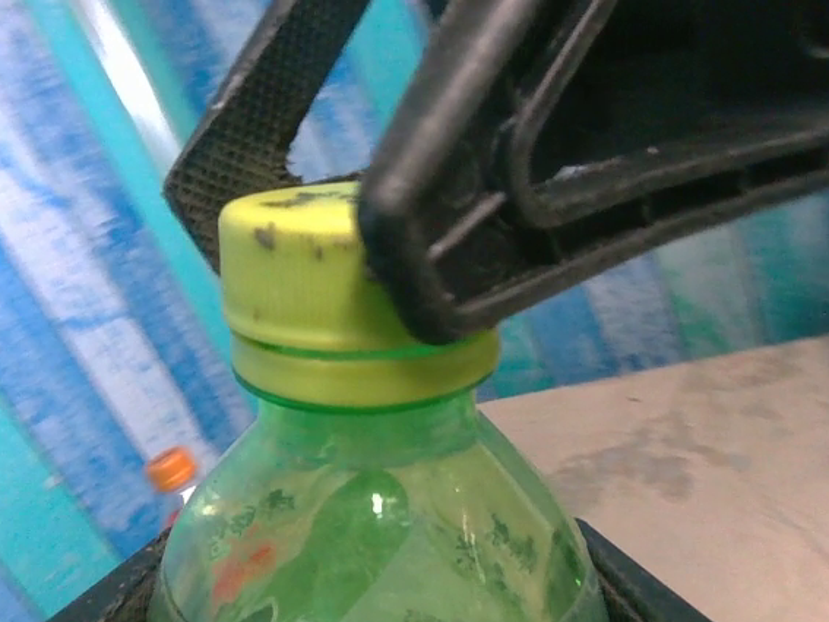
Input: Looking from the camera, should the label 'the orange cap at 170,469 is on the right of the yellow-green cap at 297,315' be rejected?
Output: yes
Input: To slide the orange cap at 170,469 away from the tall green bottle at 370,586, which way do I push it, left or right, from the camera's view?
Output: left
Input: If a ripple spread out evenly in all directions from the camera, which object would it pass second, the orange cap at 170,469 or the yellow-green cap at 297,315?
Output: the orange cap
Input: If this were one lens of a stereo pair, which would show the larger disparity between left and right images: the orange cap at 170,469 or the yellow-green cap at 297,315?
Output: the yellow-green cap
